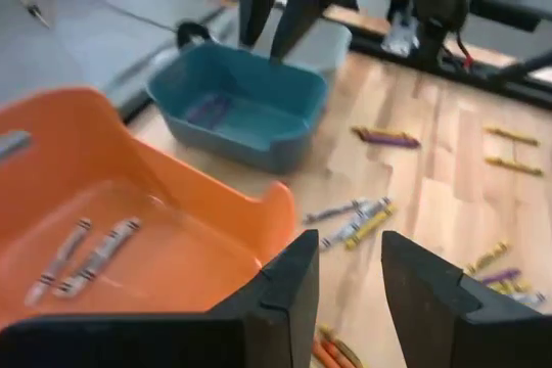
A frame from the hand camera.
Query: If someone slid the orange bin at pixel [84, 173] over to the teal bin at pixel [240, 102], would it travel up or down in the frame?
Result: up
Query: Which direction, right or left, takes the gripper farther from the orange bin at pixel [84, 173]?
Result: right
Query: is the gripper right of the purple crayon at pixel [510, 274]? Write 1 for yes and 0 for no.
Result: 0
Query: With respect to the purple crayon, does the teal bin at pixel [240, 102] appear down or up in the frame?
Result: up
Query: Relative position in the image: is the teal bin at pixel [240, 102] right or left of the orange bin at pixel [84, 173]?
Result: right
